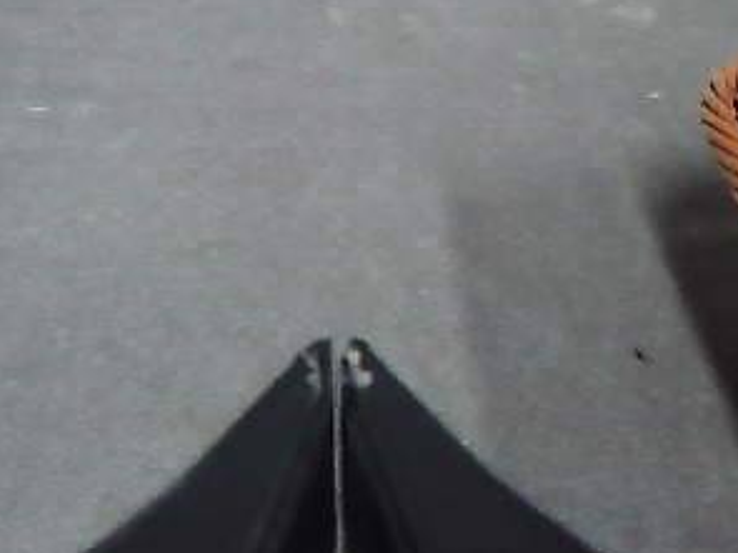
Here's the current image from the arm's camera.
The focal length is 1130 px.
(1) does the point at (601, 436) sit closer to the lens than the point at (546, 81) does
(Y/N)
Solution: Y.
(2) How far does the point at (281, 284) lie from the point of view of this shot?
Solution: Its depth is about 32.7 centimetres.
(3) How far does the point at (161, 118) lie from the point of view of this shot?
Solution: Close to 39.5 centimetres.
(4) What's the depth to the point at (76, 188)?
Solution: Close to 36.3 centimetres.
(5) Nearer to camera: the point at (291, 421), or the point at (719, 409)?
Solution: I'd say the point at (291, 421).
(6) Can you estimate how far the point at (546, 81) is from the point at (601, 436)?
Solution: My estimate is 17.1 centimetres.
